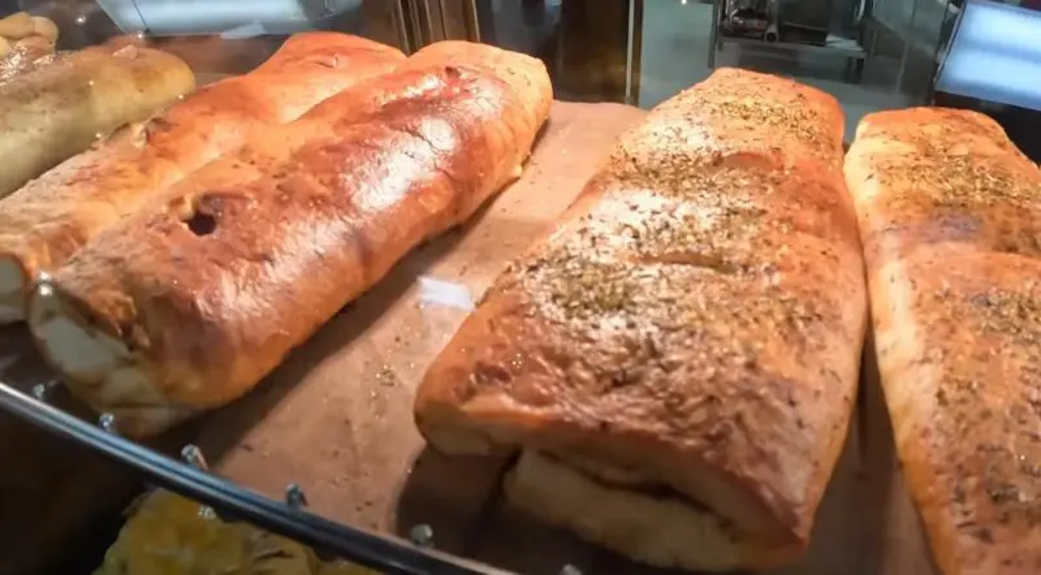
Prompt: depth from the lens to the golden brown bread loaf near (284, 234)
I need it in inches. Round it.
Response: 25 in or so.

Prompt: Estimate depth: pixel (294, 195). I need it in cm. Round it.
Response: Estimated at 66 cm.

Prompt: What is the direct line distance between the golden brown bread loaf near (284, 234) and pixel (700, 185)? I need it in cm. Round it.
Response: Around 19 cm, point to point.

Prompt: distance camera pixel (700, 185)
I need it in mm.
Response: That's 672 mm.

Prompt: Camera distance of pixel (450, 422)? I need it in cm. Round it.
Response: Estimated at 57 cm.

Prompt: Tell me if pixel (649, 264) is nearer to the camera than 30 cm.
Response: no

